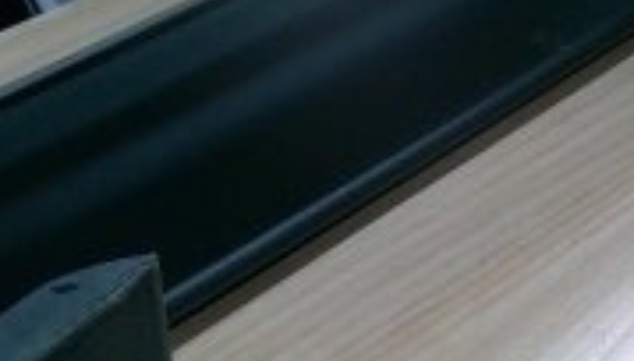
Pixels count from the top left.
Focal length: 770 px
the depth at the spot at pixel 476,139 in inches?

10 in

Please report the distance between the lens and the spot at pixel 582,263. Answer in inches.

7 in

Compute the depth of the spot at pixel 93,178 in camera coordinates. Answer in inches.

11 in

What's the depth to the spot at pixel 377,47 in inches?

12 in

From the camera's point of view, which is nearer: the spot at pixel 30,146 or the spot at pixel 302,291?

The spot at pixel 302,291

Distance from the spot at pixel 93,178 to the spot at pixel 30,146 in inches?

2 in

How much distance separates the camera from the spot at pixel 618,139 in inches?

9 in

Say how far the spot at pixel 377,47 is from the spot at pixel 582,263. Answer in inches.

5 in

